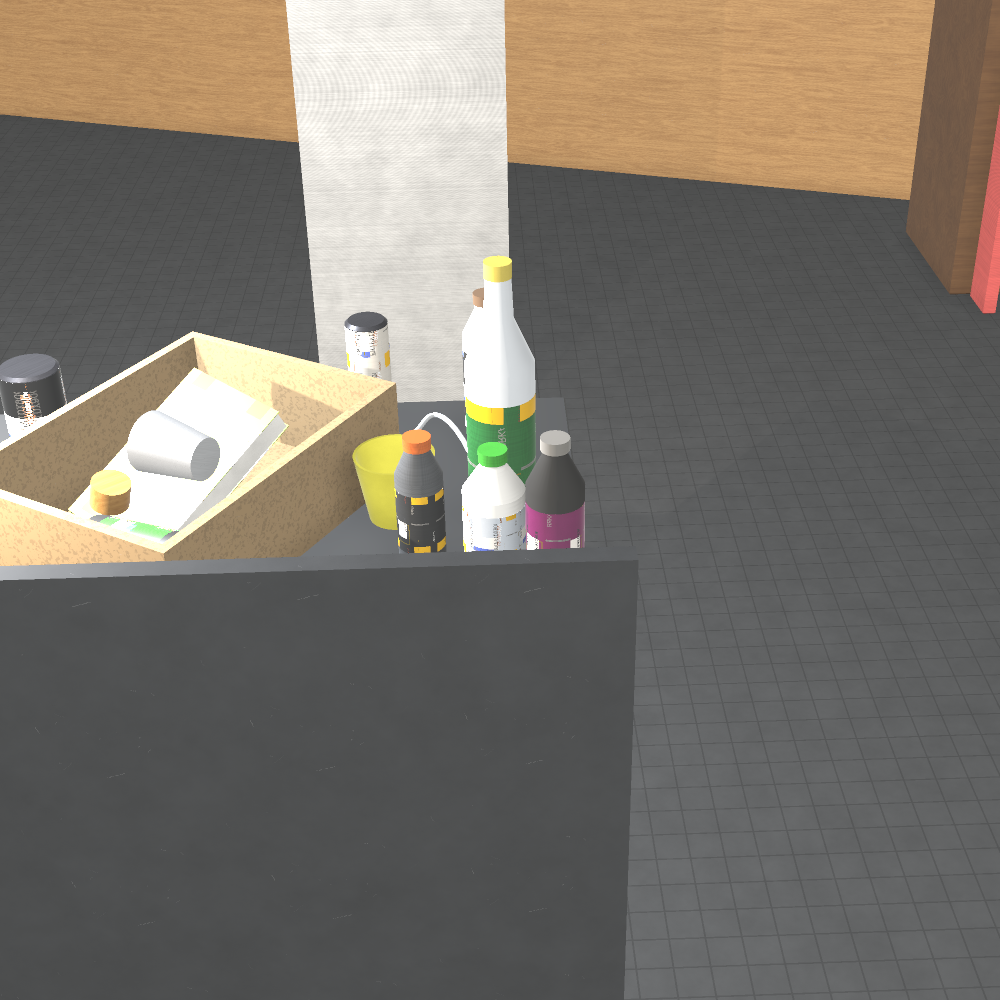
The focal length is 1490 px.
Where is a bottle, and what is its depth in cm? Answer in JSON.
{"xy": [500, 377], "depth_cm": 156.8}
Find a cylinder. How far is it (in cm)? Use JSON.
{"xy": [110, 492], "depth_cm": 154.6}
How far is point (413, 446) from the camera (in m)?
1.536
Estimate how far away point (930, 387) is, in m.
3.466
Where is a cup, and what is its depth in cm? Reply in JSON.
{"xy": [171, 448], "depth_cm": 157.3}
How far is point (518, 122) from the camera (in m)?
4.800
